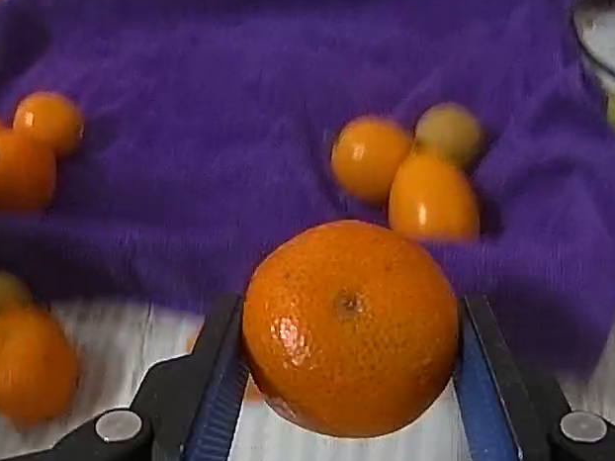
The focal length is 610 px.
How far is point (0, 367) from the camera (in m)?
0.167
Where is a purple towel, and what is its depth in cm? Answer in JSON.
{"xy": [215, 84], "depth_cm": 31.0}
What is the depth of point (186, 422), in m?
0.078
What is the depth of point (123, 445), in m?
0.071
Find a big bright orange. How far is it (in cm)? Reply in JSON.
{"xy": [351, 312], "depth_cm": 10.2}
